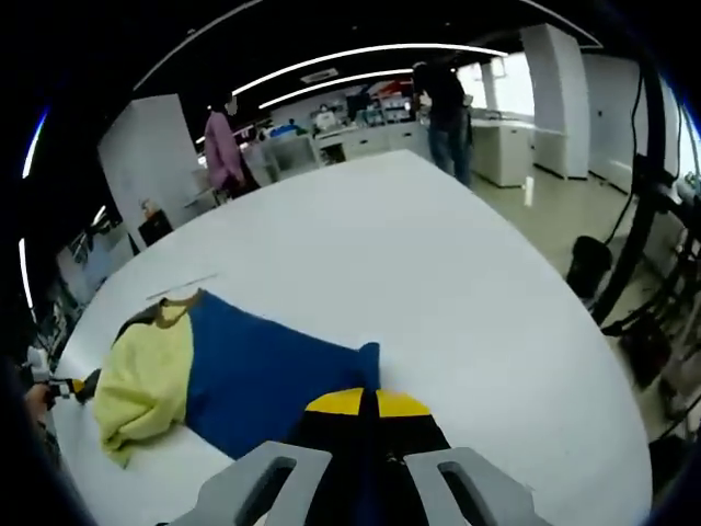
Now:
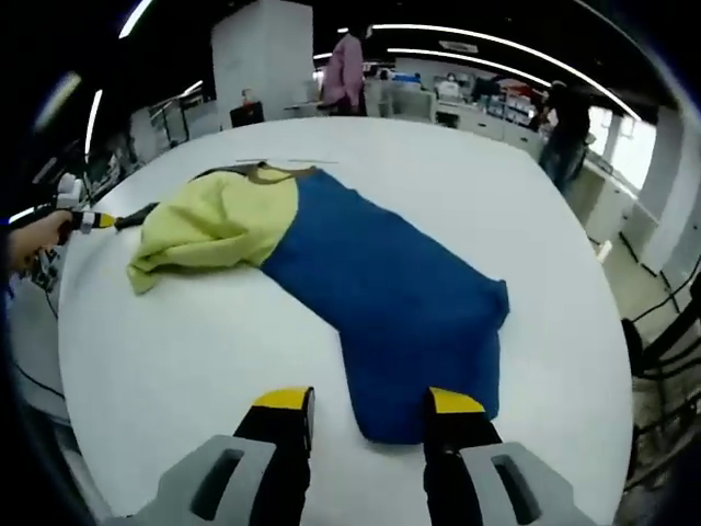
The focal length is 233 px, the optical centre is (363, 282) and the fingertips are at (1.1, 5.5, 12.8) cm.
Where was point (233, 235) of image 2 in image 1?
[156, 402]
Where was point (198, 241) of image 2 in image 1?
[136, 417]
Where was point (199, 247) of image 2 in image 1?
[139, 421]
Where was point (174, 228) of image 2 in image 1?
[115, 407]
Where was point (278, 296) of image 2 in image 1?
[205, 449]
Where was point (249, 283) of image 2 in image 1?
[184, 441]
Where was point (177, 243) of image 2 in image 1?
[124, 422]
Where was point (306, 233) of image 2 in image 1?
[205, 374]
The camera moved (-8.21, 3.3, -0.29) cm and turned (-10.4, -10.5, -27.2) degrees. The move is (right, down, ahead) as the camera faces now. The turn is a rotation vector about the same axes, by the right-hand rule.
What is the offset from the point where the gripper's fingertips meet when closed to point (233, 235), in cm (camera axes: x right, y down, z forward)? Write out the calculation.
Match in image 1: (156, 402)
Lens distortion: too large to triangulate
Estimated depth: about 18.6 cm
Right of the camera: about -11.9 cm
Down from the camera: about -4.4 cm
Offset = (right, down, depth) - fingertips = (-11.9, -4.4, 18.6) - (1.1, 5.5, 12.8) = (-13.0, -9.9, 5.8) cm
If I closed now, would that point be between the fingertips? no
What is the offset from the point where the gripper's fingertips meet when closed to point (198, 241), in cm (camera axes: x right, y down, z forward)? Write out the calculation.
Match in image 1: (136, 417)
Lens distortion: too large to triangulate
Estimated depth: about 18.3 cm
Right of the camera: about -16.1 cm
Down from the camera: about -4.0 cm
Offset = (right, down, depth) - fingertips = (-16.1, -4.0, 18.3) - (1.1, 5.5, 12.8) = (-17.2, -9.5, 5.5) cm
If I closed now, would that point be between the fingertips? no
